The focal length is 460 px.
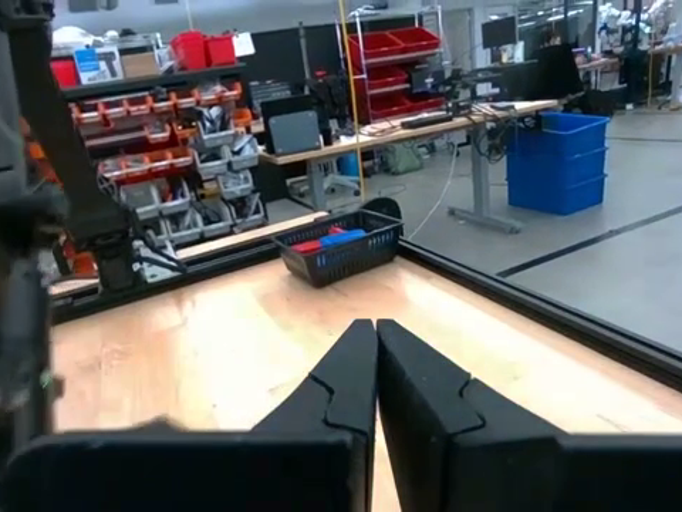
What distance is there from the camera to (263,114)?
2.131 metres

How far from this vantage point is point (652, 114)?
544.9 centimetres

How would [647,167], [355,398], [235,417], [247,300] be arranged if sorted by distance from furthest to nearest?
[647,167]
[247,300]
[235,417]
[355,398]

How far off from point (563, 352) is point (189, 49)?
2079 millimetres

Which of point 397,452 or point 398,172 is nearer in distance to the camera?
point 397,452

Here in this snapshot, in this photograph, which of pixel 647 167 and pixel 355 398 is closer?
pixel 355 398

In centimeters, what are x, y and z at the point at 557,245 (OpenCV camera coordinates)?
(121.8, -6.0, 262.8)

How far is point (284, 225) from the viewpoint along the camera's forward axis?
829mm

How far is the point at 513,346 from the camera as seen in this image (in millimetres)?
416

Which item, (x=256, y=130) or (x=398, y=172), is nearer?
(x=256, y=130)

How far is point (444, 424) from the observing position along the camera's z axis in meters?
0.061

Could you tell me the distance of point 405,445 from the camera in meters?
0.078

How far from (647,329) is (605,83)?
15.710 ft

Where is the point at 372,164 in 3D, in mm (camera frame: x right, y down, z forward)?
(321, -932, 4713)

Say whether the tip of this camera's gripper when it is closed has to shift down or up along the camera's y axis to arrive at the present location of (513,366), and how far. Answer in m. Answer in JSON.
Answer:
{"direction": "down", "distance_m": 0.073}

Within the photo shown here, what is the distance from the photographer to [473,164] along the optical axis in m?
2.974

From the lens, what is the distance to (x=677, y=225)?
265.7 cm

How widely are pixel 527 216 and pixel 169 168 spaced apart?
229.2cm

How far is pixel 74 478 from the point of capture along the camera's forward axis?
35 mm

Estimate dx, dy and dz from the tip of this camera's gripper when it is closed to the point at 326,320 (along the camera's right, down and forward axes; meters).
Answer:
(-0.024, 0.052, 0.399)

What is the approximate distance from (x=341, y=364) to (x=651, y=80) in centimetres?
672.0

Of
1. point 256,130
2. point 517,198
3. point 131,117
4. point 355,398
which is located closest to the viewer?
point 355,398

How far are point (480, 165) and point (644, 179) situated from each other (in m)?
1.499

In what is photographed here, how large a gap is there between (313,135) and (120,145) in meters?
0.885

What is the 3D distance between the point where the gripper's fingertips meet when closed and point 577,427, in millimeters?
278

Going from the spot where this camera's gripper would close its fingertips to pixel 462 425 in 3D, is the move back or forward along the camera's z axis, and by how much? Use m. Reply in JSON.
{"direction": "back", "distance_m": 0.050}

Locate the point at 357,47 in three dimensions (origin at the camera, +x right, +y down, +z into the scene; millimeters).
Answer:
(158, -2049, 4544)
